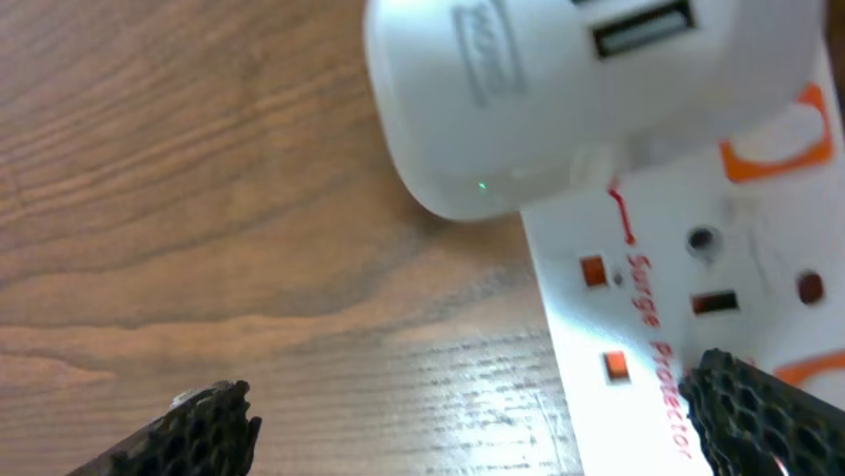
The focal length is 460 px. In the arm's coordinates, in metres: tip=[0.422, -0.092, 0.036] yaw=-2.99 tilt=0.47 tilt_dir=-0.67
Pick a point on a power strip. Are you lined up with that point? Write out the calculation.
Power strip: at (704, 258)
Where the gripper would land: (503, 338)
Error right in the picture ≈ 0.048 m
Error up in the picture ≈ 0.031 m
Picture right, in the arm's axes = (cos(yaw), sin(yaw)) = (cos(-2.99), sin(-2.99)) = (-0.989, -0.151)
Picture up, in the arm's axes = (-sin(yaw), cos(yaw)) = (0.151, -0.989)
Move = error right × picture right + error up × picture up = 0.048 × (-0.989, -0.151) + 0.031 × (0.151, -0.989) = (-0.043, -0.038) m
New position = tip + move = (0.422, -0.092) + (-0.043, -0.038) = (0.379, -0.130) m
Length of the move = √((-0.043)² + (-0.038)²) = 0.057 m
Lined up (within 0.02 m)? 0.057 ≥ 0.02, so no
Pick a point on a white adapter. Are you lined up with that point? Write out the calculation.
White adapter: at (552, 83)
Where the gripper would land: (503, 338)
Error right in the picture ≈ 0.020 m
Error up in the picture ≈ 0.060 m
Picture right, in the arm's axes = (cos(yaw), sin(yaw)) = (cos(-2.99), sin(-2.99)) = (-0.989, -0.151)
Picture up, in the arm's axes = (-sin(yaw), cos(yaw)) = (0.151, -0.989)
Move = error right × picture right + error up × picture up = 0.020 × (-0.989, -0.151) + 0.060 × (0.151, -0.989) = (-0.011, -0.062) m
New position = tip + move = (0.422, -0.092) + (-0.011, -0.062) = (0.411, -0.154) m
Length of the move = √((-0.011)² + (-0.062)²) = 0.063 m
Lined up (within 0.02 m)? 0.063 ≥ 0.02, so no
